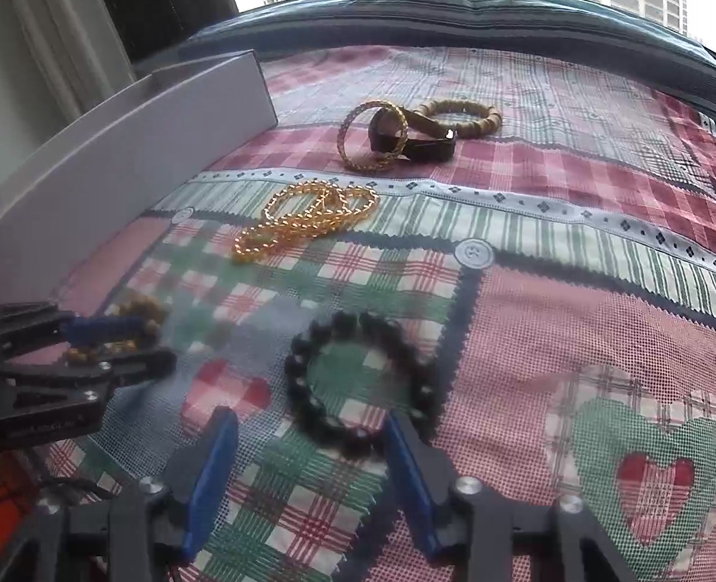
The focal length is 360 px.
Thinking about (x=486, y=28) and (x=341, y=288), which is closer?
(x=341, y=288)

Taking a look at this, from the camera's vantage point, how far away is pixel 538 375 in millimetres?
153

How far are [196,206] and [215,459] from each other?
0.871ft

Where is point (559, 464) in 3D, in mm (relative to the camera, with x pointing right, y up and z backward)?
(88, -70, -124)

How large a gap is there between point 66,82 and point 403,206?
1111 millimetres

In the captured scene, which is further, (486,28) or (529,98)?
(486,28)

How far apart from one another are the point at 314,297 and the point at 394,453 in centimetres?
11.9

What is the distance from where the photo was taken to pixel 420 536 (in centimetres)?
7.2

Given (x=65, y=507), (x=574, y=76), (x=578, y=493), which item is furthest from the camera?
(x=574, y=76)

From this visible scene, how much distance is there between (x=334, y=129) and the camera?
0.35 metres

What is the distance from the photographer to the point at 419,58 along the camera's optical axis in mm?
474

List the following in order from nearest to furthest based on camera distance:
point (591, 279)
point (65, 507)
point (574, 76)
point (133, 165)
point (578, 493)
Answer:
point (65, 507), point (578, 493), point (591, 279), point (133, 165), point (574, 76)

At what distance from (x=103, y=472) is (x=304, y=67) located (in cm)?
65.5

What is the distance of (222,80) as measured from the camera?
313 mm

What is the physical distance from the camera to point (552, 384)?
0.15 meters

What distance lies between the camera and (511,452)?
133mm

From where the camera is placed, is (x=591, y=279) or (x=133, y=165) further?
(x=133, y=165)

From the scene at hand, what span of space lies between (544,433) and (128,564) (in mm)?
156

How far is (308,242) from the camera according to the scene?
23.9 cm

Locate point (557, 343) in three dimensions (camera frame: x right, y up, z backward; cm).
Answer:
(10.0, -2.4, -16.0)

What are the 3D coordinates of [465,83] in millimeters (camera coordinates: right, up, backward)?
(146, 266, -400)

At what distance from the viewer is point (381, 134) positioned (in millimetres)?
284

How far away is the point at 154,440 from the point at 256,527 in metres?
0.07
